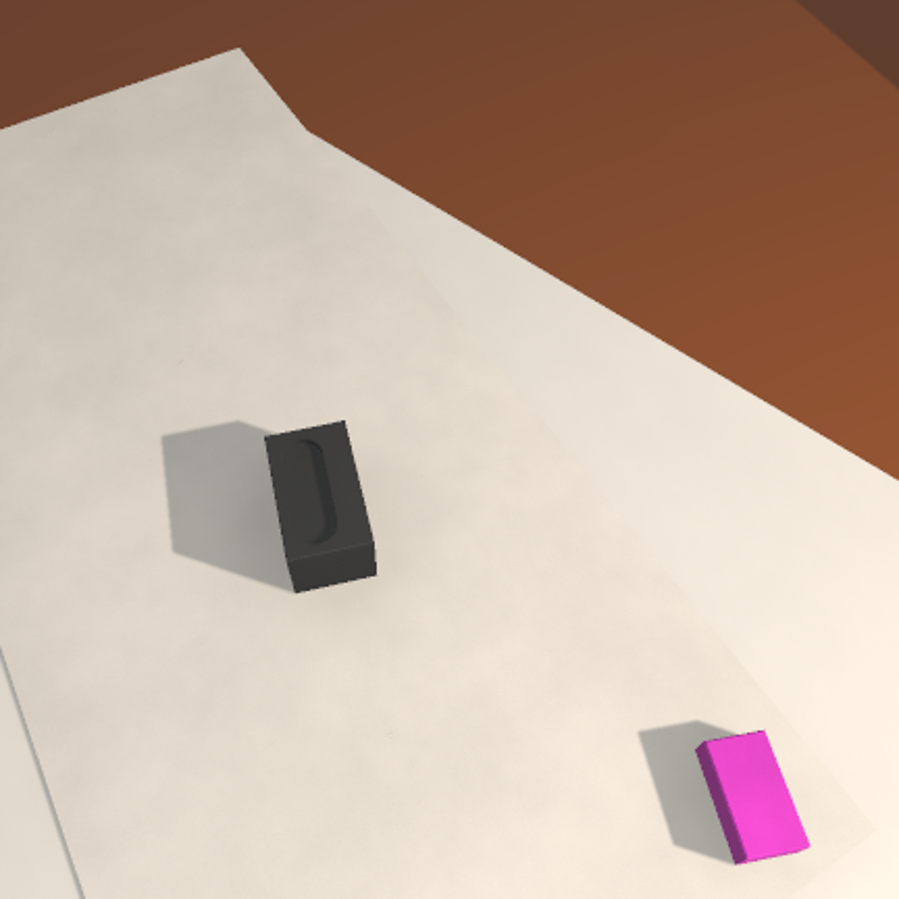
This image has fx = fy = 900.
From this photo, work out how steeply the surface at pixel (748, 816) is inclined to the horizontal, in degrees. 0°
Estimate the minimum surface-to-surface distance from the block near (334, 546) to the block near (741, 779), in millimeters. 161 millimetres
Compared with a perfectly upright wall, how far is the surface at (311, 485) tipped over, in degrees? 90°
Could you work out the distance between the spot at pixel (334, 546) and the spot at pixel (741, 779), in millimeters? 196 millimetres
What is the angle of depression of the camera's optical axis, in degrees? 58°
